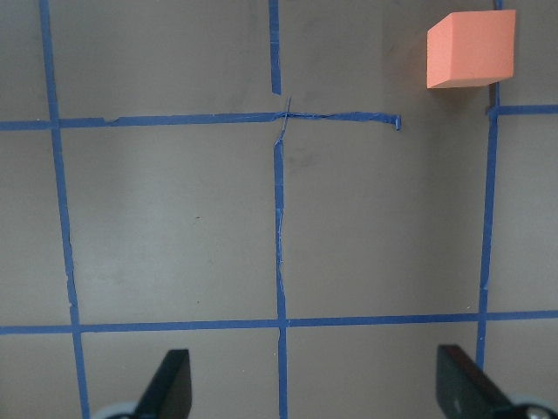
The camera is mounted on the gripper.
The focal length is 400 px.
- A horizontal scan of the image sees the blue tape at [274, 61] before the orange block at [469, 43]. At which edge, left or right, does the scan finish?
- Right
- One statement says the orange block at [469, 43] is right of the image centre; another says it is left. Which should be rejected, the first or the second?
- The second
